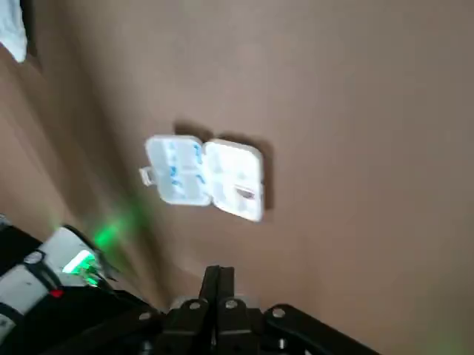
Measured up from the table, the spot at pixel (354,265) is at 0 centimetres.
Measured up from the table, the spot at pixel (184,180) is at 2 centimetres.
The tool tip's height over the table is 19 centimetres.
